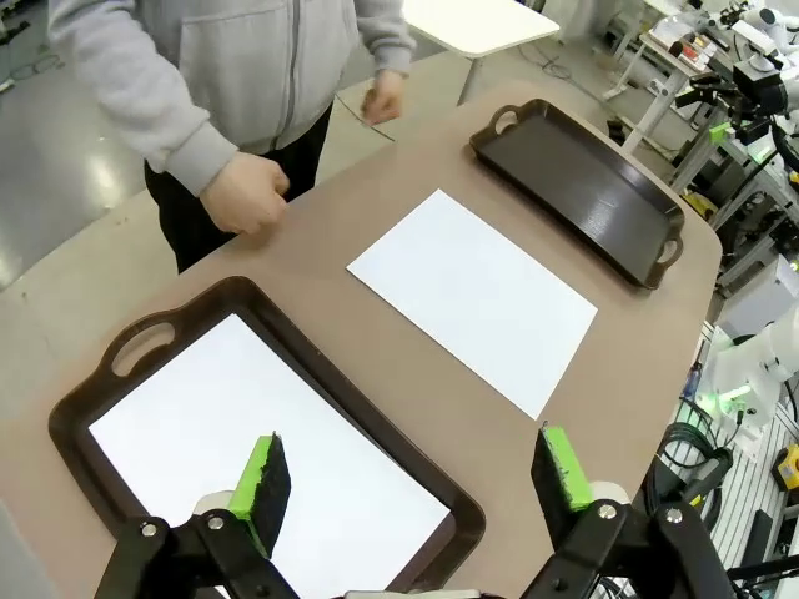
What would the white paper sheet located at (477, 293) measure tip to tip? Around 0.294 metres long.
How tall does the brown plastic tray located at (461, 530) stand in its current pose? It's 0.023 metres tall.
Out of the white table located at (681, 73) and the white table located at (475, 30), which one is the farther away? The white table located at (681, 73) sits farther back.
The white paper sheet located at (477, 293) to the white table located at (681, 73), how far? It's about 1.888 metres.
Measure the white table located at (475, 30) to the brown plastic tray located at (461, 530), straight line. They're about 1.142 metres apart.
